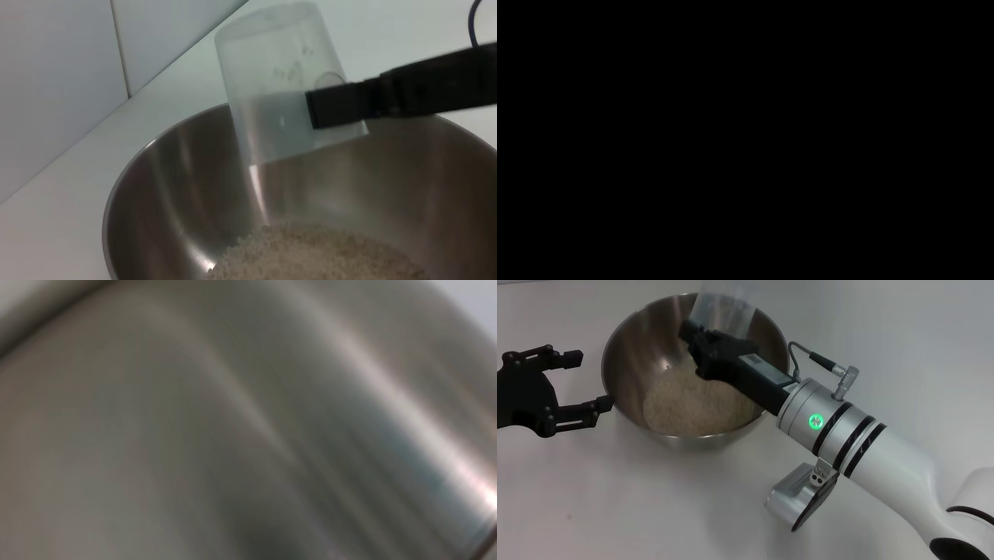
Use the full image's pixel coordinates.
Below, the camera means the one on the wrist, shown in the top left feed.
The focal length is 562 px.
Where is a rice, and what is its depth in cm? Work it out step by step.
Location: (313, 260)
Endpoints: (223, 256), (404, 256)
Size in pixels = 404 - 223 = 181 px
Physical size ≈ 11.5 cm
Depth = focal length * physical size / size in pixels = 562 * 11.5 / 181 = 35.7 cm
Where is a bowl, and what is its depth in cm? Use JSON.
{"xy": [176, 204], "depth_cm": 37.3}
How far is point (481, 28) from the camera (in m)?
0.658
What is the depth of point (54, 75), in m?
0.499
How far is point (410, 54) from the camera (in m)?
0.621
